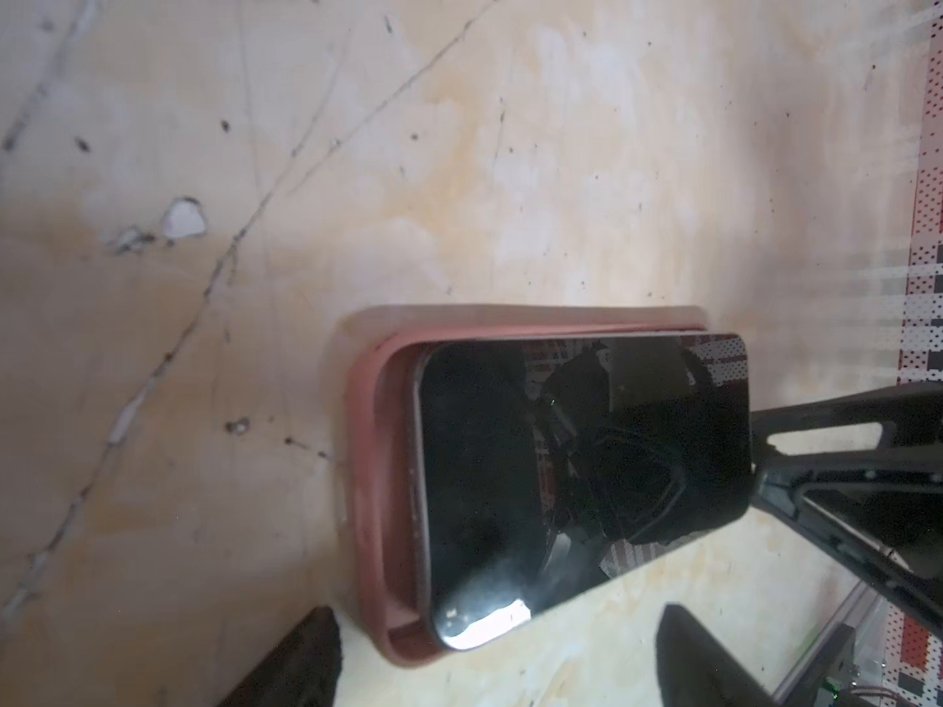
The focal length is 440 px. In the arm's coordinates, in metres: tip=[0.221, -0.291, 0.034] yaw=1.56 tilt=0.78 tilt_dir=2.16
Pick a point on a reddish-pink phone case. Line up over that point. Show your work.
Reddish-pink phone case: at (377, 471)
Where the gripper would land: (461, 611)
Gap right in the picture ≈ -0.015 m
Gap up in the picture ≈ 0.032 m
Picture right, in the arm's axes = (cos(yaw), sin(yaw)) = (cos(1.56), sin(1.56)) = (0.011, 1.000)
Picture up, in the arm's axes = (-sin(yaw), cos(yaw)) = (-1.000, 0.011)
Move = gap right · picture right + gap up · picture up = -0.015 · (0.011, 1.000) + 0.032 · (-1.000, 0.011) = (-0.032, -0.015) m
New position = tip + move = (0.221, -0.291) + (-0.032, -0.015) = (0.189, -0.306) m
Distance to move = √((-0.032)² + (-0.015)²) = 0.035 m
Lined up to begin with (within 0.02 m)? 0.035 ≥ 0.02, so no
